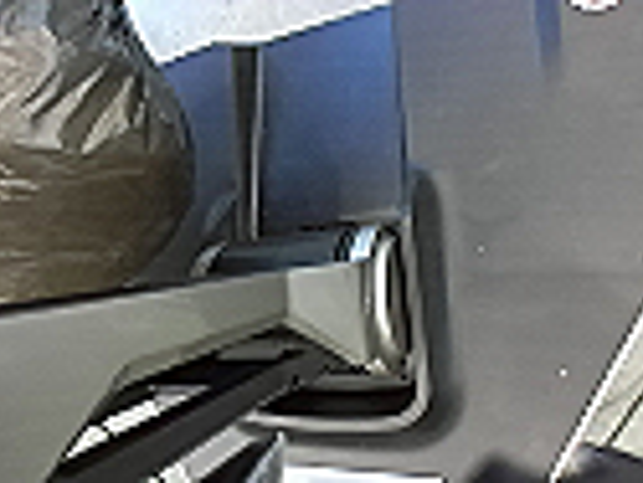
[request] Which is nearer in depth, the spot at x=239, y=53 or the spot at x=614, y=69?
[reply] the spot at x=614, y=69
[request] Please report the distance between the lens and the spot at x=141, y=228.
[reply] 34.4 cm
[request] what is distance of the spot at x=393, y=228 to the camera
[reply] 37.2 cm
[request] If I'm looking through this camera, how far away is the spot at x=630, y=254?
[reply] 32.9 cm
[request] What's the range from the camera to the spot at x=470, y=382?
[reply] 36.0 cm
